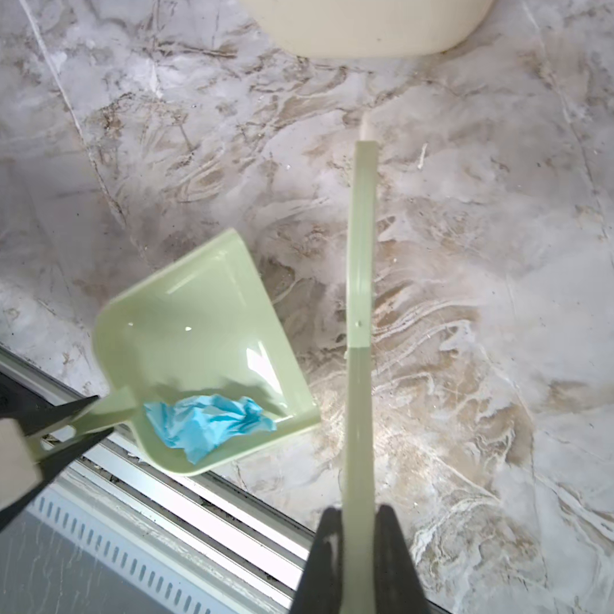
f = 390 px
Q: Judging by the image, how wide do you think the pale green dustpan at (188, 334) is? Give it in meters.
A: 0.136m
